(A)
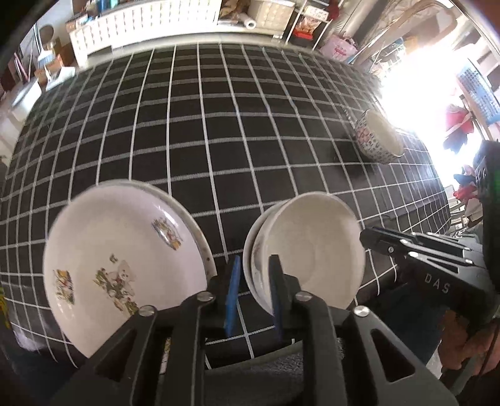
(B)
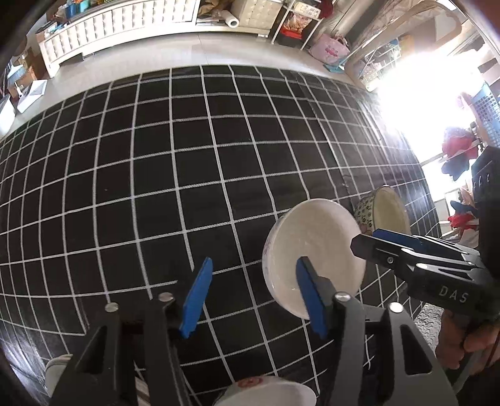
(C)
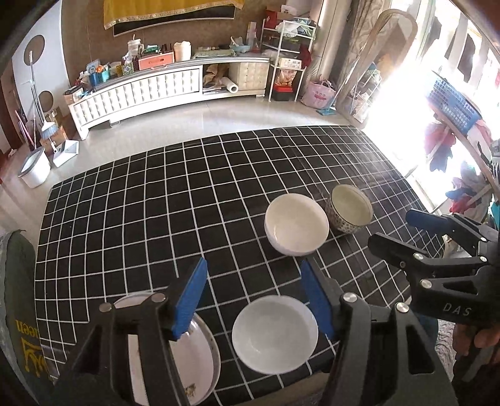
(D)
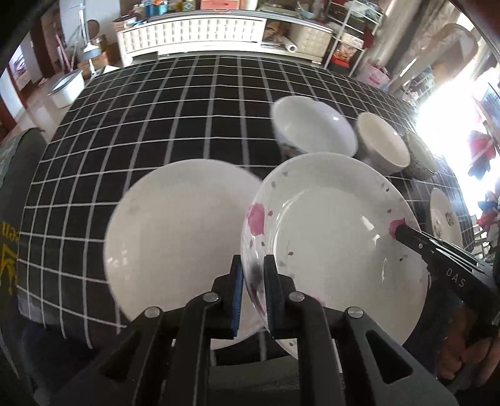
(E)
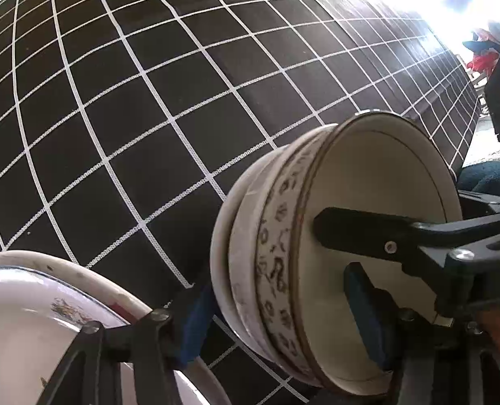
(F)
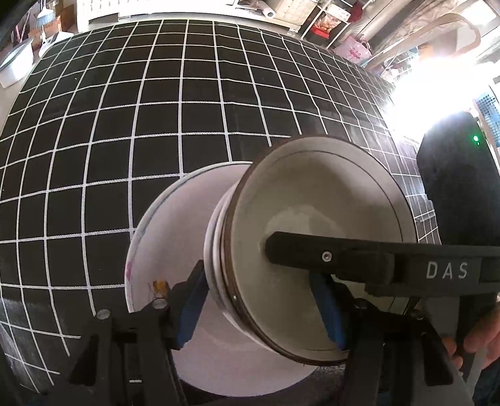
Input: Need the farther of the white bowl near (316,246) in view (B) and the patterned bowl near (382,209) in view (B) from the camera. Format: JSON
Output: {"result": "patterned bowl"}
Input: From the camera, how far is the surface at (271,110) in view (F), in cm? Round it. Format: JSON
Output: {"result_cm": 23}
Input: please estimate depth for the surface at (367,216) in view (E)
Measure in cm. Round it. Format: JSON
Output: {"result_cm": 9}
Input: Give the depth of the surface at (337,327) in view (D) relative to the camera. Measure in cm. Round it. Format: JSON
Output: {"result_cm": 6}
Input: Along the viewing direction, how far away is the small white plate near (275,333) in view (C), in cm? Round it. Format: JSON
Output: {"result_cm": 23}
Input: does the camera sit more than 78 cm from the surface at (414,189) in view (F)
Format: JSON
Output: {"result": false}
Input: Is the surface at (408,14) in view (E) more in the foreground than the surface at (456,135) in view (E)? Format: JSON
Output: {"result": false}
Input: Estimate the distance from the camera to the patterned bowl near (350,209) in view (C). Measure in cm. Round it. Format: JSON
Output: {"result_cm": 34}
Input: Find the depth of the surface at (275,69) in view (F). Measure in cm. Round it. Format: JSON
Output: {"result_cm": 27}
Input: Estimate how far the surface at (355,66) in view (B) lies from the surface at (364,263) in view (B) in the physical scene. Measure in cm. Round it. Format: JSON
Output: {"result_cm": 194}
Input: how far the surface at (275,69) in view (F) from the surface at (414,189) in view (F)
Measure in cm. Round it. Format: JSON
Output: {"result_cm": 36}
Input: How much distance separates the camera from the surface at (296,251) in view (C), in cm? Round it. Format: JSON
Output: {"result_cm": 28}
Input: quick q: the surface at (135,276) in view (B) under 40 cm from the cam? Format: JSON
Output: {"result": true}
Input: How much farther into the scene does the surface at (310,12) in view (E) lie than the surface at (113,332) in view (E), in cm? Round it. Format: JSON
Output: {"result_cm": 14}
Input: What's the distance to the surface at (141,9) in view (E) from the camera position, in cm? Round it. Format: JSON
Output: {"result_cm": 15}
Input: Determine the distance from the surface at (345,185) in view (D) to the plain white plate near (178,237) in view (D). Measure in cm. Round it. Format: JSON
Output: {"result_cm": 17}
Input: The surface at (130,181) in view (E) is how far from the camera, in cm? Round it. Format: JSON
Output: {"result_cm": 13}
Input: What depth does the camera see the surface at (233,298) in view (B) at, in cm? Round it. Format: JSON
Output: {"result_cm": 18}
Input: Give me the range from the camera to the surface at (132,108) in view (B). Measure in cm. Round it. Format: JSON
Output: {"result_cm": 20}
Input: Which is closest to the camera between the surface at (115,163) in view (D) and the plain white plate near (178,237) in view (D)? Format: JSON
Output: {"result": "plain white plate near (178,237) in view (D)"}
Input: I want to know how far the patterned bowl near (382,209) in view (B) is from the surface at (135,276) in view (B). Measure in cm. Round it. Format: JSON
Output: {"result_cm": 31}
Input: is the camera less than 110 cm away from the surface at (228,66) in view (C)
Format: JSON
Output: {"result": false}
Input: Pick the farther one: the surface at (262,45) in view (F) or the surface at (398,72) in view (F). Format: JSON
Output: {"result": "surface at (398,72) in view (F)"}
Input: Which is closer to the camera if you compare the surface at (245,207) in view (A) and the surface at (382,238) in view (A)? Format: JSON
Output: {"result": "surface at (382,238) in view (A)"}
